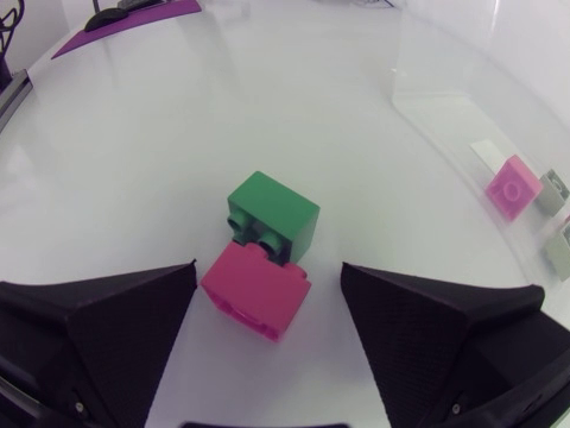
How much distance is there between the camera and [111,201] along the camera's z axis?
0.14 m

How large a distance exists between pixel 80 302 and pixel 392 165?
175 millimetres

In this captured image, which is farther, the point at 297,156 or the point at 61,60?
the point at 61,60

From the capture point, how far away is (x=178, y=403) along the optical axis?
85mm

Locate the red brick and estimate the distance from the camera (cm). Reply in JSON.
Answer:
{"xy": [255, 289], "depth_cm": 8.6}

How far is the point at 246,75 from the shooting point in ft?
0.75

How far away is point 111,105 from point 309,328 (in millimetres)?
250

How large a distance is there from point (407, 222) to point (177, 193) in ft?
0.43

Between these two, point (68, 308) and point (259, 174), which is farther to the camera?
point (259, 174)

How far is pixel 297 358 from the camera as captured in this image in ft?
0.33

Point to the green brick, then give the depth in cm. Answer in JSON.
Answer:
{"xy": [273, 214], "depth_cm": 10.2}

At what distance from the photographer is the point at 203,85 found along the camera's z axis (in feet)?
0.71

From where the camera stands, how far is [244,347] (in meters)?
0.10

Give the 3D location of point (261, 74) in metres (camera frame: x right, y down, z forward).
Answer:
(-0.021, -0.132, 0.231)

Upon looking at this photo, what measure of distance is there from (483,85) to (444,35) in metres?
0.10

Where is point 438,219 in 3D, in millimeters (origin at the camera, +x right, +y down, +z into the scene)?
(92, 4, 142)

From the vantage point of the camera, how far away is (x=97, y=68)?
0.26 meters

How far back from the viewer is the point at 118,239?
4.95 inches

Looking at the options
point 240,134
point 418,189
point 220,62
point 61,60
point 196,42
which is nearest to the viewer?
point 418,189
